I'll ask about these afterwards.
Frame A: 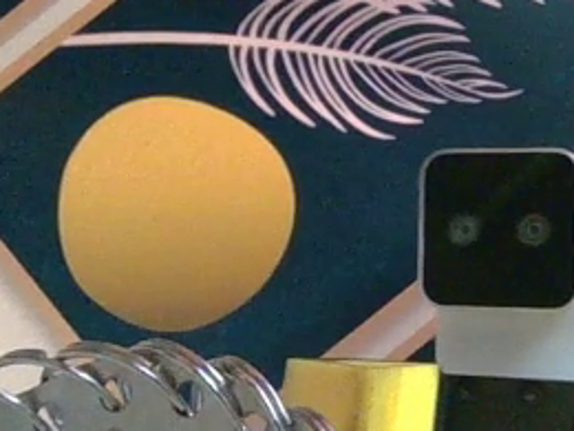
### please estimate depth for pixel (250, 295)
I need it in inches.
I'd estimate 26.6 in.

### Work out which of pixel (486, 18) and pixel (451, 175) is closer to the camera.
Should be pixel (451, 175).

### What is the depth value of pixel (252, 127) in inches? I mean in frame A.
Somewhere near 26.4 in.

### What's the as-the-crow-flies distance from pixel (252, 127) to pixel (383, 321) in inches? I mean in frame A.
It comes to 7.0 in.

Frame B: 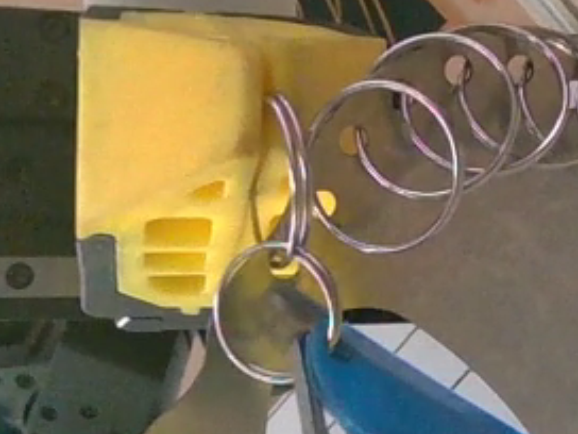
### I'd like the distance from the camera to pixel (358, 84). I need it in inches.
About 4.7 in.

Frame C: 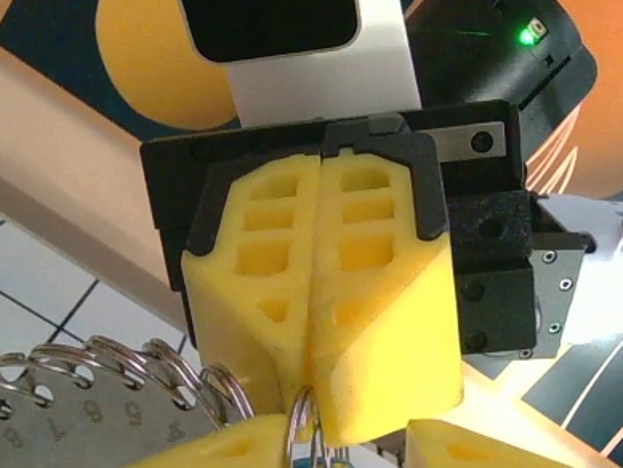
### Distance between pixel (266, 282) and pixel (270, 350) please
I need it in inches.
Straight line: 0.6 in.

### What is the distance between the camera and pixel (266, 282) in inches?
4.4 in or so.

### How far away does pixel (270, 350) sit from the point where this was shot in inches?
The camera is 4.0 in from pixel (270, 350).

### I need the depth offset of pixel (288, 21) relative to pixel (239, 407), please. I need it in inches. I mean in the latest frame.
Just about 1.8 in.

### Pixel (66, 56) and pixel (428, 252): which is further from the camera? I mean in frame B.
Pixel (66, 56) is farther.

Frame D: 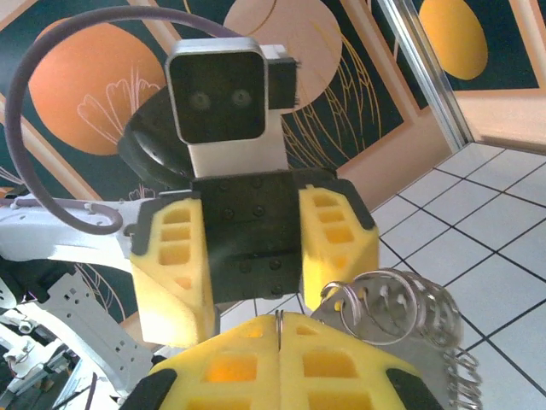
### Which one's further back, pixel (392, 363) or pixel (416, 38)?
That's pixel (416, 38).

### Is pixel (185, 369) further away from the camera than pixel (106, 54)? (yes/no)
no

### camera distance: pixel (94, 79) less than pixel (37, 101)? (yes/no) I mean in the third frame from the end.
yes

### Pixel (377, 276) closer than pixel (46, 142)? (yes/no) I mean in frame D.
yes

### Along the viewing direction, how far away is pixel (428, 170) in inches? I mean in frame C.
Around 5.2 in.

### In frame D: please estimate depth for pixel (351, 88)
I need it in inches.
Roughly 29.2 in.

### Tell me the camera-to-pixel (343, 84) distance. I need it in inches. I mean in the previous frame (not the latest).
6.9 in.

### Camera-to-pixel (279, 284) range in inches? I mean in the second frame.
Close to 4.9 in.

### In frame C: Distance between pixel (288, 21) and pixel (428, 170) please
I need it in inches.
Approximately 2.2 in.

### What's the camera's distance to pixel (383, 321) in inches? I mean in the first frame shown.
Somewhere near 26.3 in.

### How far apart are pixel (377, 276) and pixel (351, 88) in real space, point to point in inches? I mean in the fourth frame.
About 28.0 in.

